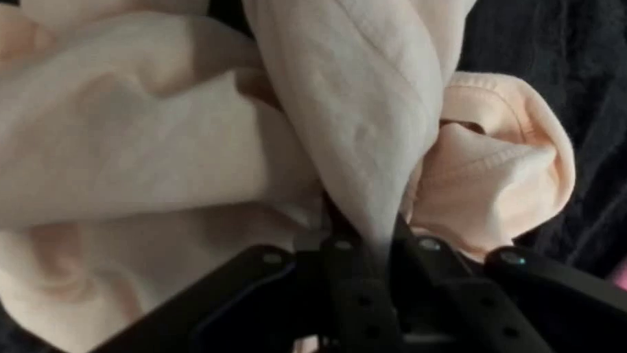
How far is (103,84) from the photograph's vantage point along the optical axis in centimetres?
13.8

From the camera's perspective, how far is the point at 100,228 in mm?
158

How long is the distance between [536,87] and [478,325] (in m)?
0.194

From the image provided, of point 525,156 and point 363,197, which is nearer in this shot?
point 363,197

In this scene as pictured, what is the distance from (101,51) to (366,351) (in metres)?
0.109

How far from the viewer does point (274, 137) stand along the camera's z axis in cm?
14.7

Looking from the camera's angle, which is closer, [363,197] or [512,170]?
[363,197]

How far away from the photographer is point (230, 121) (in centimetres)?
14.4

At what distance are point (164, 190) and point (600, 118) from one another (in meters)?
0.242

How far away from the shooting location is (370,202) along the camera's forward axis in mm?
137

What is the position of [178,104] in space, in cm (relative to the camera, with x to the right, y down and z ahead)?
(-3.8, -2.0, 14.0)

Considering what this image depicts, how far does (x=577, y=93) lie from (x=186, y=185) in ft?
0.716

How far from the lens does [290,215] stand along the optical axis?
164 millimetres

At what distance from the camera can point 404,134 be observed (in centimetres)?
13.8

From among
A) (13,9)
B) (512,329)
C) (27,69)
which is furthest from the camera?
(13,9)

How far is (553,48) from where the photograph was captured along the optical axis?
0.835 ft

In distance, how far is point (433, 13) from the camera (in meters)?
0.146

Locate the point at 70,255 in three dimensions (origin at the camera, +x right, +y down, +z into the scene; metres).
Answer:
(-0.081, 0.026, 0.162)

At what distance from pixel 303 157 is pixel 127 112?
0.052 meters

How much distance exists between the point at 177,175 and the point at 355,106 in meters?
0.054

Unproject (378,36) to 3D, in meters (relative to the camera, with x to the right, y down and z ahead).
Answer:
(0.017, -0.038, 0.135)

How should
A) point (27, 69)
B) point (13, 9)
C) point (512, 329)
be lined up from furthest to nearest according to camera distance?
point (13, 9) → point (27, 69) → point (512, 329)

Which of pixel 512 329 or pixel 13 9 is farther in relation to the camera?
pixel 13 9
